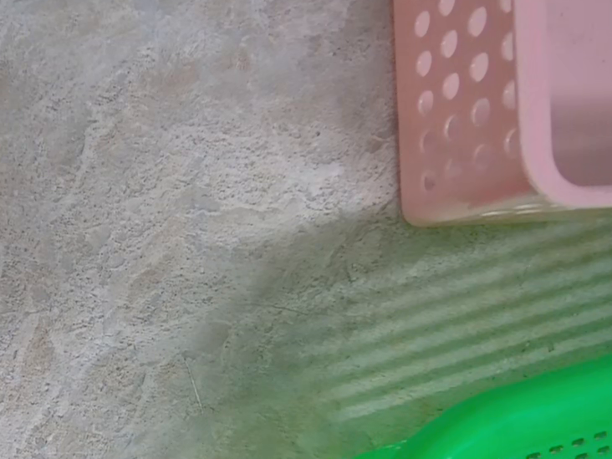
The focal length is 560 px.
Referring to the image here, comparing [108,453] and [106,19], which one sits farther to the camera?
[106,19]

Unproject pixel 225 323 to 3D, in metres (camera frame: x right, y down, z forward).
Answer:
(-0.034, 0.038, 0.243)

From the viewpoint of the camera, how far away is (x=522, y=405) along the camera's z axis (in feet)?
0.586

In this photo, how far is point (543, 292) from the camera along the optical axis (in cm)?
30.6

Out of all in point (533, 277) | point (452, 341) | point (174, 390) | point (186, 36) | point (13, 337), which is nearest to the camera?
point (13, 337)

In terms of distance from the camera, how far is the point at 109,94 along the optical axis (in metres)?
0.237

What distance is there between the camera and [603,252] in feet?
1.054

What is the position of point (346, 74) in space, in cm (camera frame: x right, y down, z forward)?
(1.3, -6.1, 28.2)

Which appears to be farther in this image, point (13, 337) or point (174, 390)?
point (174, 390)

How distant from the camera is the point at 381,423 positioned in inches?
10.48

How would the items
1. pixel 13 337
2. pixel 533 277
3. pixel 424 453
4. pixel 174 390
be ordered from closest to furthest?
pixel 424 453
pixel 13 337
pixel 174 390
pixel 533 277

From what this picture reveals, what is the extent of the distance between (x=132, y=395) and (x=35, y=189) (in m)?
0.091

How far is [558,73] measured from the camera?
321mm

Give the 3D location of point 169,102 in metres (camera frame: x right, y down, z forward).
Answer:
(-0.059, -0.051, 0.247)

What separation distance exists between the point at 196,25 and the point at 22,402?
0.168 m

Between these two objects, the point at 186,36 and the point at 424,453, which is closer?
the point at 424,453

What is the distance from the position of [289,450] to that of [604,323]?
0.159 metres

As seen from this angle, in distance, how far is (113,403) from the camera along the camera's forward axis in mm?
218

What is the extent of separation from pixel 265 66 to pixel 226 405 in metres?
0.139

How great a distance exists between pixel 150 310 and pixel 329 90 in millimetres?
121

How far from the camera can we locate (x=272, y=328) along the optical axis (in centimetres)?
25.2

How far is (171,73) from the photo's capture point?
249 millimetres

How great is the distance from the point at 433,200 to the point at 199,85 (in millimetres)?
105
